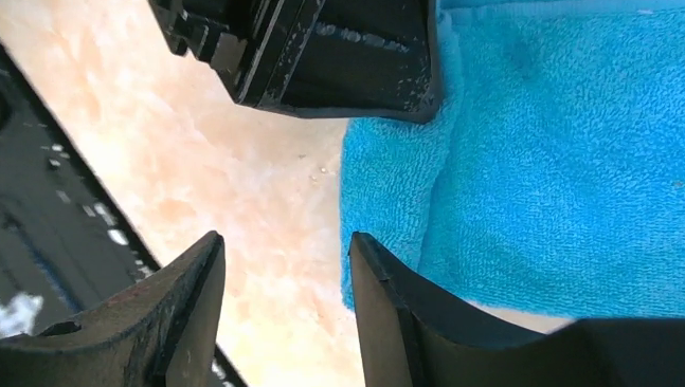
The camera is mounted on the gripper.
distance camera to the point at x=438, y=189 ... 7.8 in
the point at x=388, y=241 depth from viewpoint ... 7.8 in
the point at x=545, y=17 distance from viewpoint ... 6.7 in
sensor-to-point at x=472, y=75 distance ... 7.2 in
the point at x=586, y=103 camera distance ... 6.7 in
depth reading for the point at x=588, y=201 ... 7.0 in
measured depth of the point at x=286, y=126 ... 8.6 in
the point at x=588, y=201 to the point at x=472, y=75 dist ... 2.5 in
